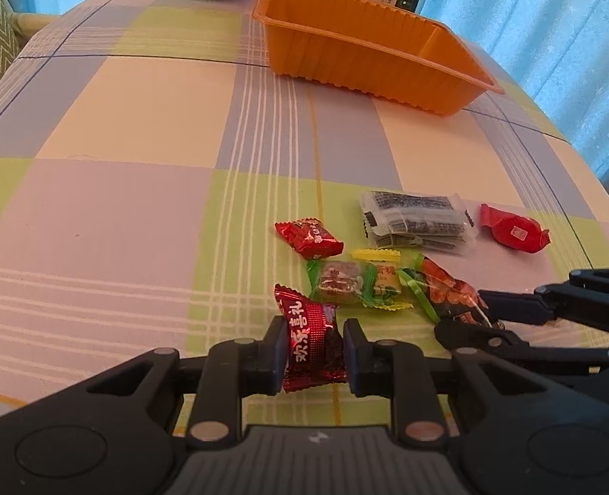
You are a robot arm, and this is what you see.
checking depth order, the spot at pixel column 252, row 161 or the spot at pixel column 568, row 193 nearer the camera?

the spot at pixel column 252, row 161

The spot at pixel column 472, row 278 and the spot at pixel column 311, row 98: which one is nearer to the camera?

the spot at pixel column 472, row 278

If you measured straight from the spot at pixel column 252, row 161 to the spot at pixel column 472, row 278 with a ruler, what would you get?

approx. 183 mm

